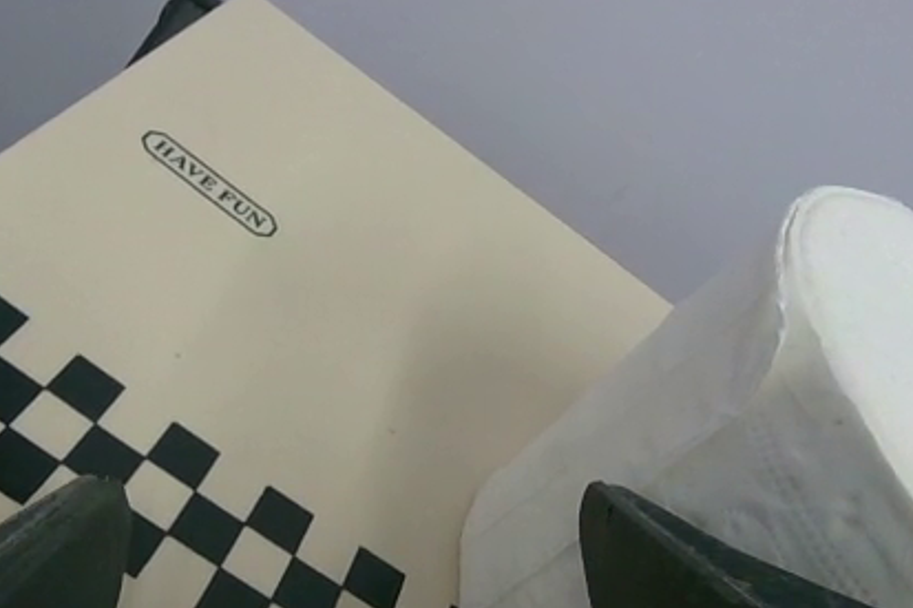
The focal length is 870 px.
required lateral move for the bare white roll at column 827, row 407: Right.
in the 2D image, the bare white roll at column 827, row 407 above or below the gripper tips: Above.
